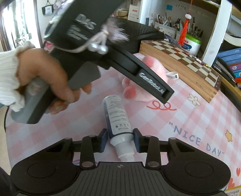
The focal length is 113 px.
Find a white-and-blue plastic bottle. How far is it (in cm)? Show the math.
Position in the image: (118, 120)
Edges: (107, 131), (130, 126)
Size in pixels = √((130 − 107)² + (131 − 126)²) = 24 px
Actual size ≈ 2.7 cm
Distance from the camera = focal length × actual size / size in pixels = 113 × 2.7 / 24 = 12.7 cm
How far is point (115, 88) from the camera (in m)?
0.236
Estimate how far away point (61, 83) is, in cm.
9.5
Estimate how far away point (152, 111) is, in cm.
20.5
